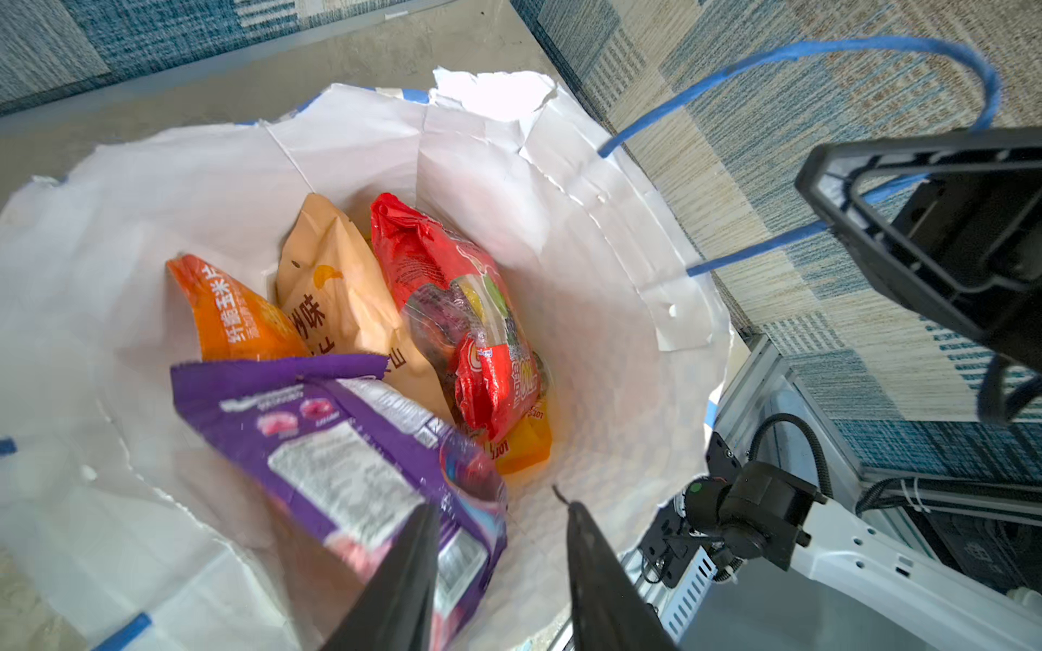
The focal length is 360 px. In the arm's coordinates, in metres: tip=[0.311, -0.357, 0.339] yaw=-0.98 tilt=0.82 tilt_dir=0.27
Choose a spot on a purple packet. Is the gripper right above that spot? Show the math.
Purple packet: pixel (338, 445)
Where the gripper would land: (435, 484)
Gap right in the picture ≈ -0.046 m
Gap up in the picture ≈ 0.018 m
Picture right, in the arm's axes = (cos(yaw), sin(yaw)) = (cos(-0.98), sin(-0.98)) = (0.557, -0.830)
Picture up, in the arm's axes = (-sin(yaw), cos(yaw)) = (0.830, 0.557)
Move = gap right × picture right + gap up × picture up = -0.046 × (0.557, -0.830) + 0.018 × (0.830, 0.557) = (-0.011, 0.048) m
Goal = tip + move = (0.311, -0.357) + (-0.011, 0.048) = (0.300, -0.309) m
Length of the move = √((-0.011)² + 0.048²) = 0.049 m
Lined up (within 0.02 m)? 0.049 ≥ 0.02, so no
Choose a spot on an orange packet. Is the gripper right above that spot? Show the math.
Orange packet: pixel (231, 315)
Where the gripper would land: (435, 484)
Gap right in the picture ≈ -0.110 m
Gap up in the picture ≈ 0.082 m
Picture right, in the arm's axes = (cos(yaw), sin(yaw)) = (cos(-0.98), sin(-0.98)) = (0.557, -0.830)
Picture up, in the arm's axes = (-sin(yaw), cos(yaw)) = (0.830, 0.557)
Move = gap right × picture right + gap up × picture up = -0.110 × (0.557, -0.830) + 0.082 × (0.830, 0.557) = (0.007, 0.137) m
Goal = tip + move = (0.311, -0.357) + (0.007, 0.137) = (0.318, -0.220) m
Length of the move = √(0.007² + 0.137²) = 0.137 m
Lined up (within 0.02 m)? 0.137 ≥ 0.02, so no
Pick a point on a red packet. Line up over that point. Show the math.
Red packet: pixel (451, 293)
Where the gripper would land: (435, 484)
Gap right in the picture ≈ 0.011 m
Gap up in the picture ≈ 0.106 m
Picture right, in the arm's axes = (cos(yaw), sin(yaw)) = (cos(-0.98), sin(-0.98)) = (0.557, -0.830)
Picture up, in the arm's axes = (-sin(yaw), cos(yaw)) = (0.830, 0.557)
Move = gap right × picture right + gap up × picture up = 0.011 × (0.557, -0.830) + 0.106 × (0.830, 0.557) = (0.094, 0.050) m
Goal = tip + move = (0.311, -0.357) + (0.094, 0.050) = (0.405, -0.307) m
Length of the move = √(0.094² + 0.050²) = 0.106 m
Lined up to begin with (within 0.02 m)? 0.106 ≥ 0.02, so no
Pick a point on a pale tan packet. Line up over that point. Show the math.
Pale tan packet: pixel (332, 282)
Where the gripper would land: (435, 484)
Gap right in the picture ≈ -0.063 m
Gap up in the picture ≈ 0.109 m
Picture right, in the arm's axes = (cos(yaw), sin(yaw)) = (cos(-0.98), sin(-0.98)) = (0.557, -0.830)
Picture up, in the arm's axes = (-sin(yaw), cos(yaw)) = (0.830, 0.557)
Move = gap right × picture right + gap up × picture up = -0.063 × (0.557, -0.830) + 0.109 × (0.830, 0.557) = (0.055, 0.113) m
Goal = tip + move = (0.311, -0.357) + (0.055, 0.113) = (0.366, -0.244) m
Length of the move = √(0.055² + 0.113²) = 0.126 m
Lined up to begin with (within 0.02 m)? 0.126 ≥ 0.02, so no
